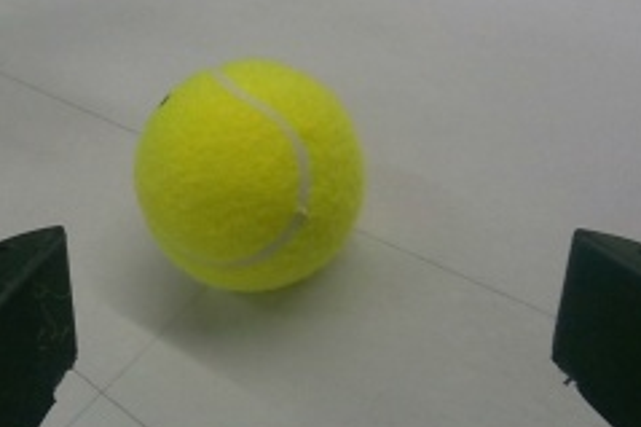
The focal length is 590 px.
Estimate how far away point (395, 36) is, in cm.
28.5
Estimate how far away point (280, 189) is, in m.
0.14
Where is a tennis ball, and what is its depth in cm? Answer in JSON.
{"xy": [253, 175], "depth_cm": 14.2}
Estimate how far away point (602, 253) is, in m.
0.08
